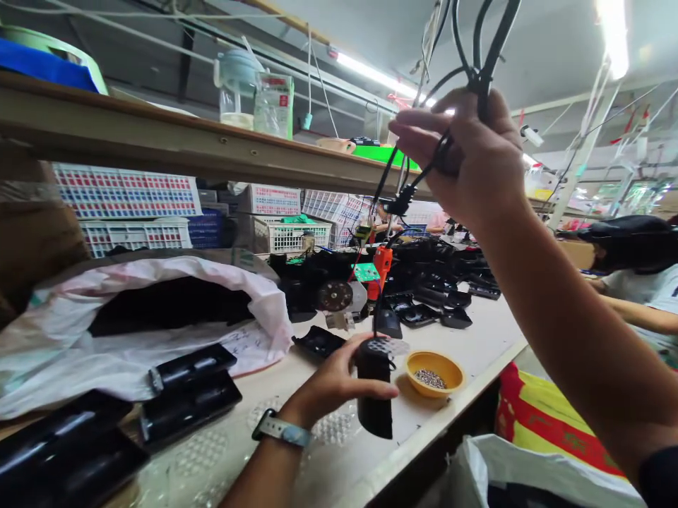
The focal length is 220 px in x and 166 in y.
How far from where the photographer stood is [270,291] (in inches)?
18.28

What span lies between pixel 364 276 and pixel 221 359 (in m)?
0.41

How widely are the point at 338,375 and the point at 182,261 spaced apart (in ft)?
1.14

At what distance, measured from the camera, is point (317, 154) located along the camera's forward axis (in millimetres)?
369

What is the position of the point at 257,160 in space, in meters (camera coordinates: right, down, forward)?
(-0.124, -0.192, 0.349)

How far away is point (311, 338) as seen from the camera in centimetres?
55.0

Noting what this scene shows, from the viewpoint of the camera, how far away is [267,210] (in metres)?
2.62

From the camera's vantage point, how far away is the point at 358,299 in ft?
0.84

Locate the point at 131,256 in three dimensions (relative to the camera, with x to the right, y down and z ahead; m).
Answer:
(-0.514, 0.007, 0.584)

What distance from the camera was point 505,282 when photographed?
0.19 metres

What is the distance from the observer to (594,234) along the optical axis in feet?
2.65

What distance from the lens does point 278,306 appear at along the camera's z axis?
1.573ft

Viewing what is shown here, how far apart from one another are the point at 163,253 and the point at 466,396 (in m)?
0.84

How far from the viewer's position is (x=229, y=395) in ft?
1.24

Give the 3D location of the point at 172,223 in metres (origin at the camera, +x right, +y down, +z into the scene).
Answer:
(-1.117, -0.275, 1.569)
